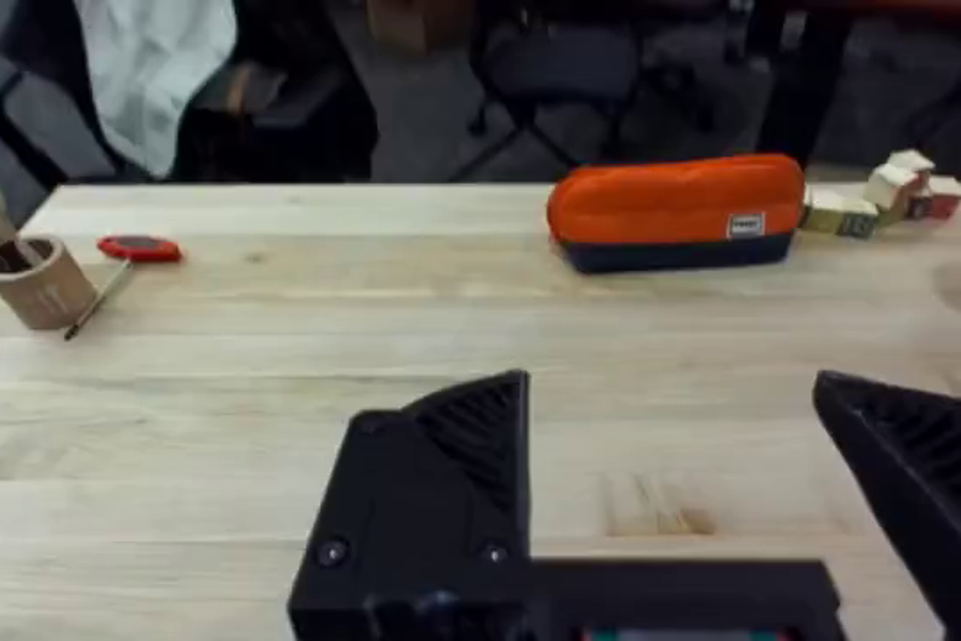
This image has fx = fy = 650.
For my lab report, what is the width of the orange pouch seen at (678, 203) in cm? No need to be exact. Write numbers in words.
Ten centimetres
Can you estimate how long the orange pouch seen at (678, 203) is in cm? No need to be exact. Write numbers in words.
Twenty-three centimetres
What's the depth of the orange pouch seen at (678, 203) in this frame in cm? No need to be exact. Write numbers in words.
Fifty-seven centimetres
